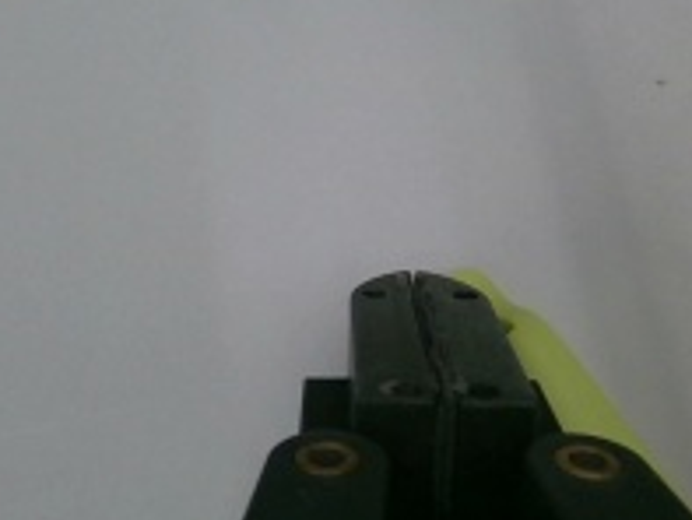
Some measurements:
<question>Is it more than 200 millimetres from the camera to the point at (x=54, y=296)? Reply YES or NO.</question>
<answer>NO</answer>
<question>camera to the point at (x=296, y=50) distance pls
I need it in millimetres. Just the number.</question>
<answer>134</answer>
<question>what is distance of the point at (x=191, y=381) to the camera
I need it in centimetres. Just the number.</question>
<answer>12</answer>
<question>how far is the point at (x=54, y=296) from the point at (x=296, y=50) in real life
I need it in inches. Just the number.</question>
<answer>2</answer>
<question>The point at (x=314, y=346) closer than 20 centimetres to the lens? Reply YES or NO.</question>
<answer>YES</answer>
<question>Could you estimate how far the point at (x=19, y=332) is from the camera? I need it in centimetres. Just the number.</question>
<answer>12</answer>
